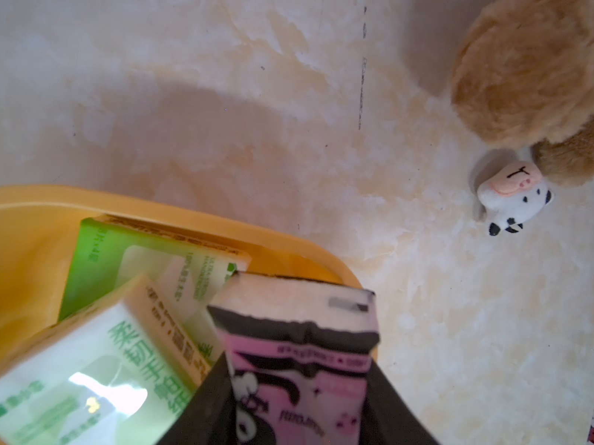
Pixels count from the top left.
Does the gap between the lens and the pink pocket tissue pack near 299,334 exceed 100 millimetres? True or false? False.
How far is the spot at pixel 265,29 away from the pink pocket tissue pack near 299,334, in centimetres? 15.9 centimetres.
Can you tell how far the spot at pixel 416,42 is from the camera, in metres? 0.179 metres.
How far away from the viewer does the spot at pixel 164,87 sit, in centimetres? 13.4 centimetres.
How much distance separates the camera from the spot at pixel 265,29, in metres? 0.147 metres.
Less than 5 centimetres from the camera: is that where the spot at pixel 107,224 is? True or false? False.
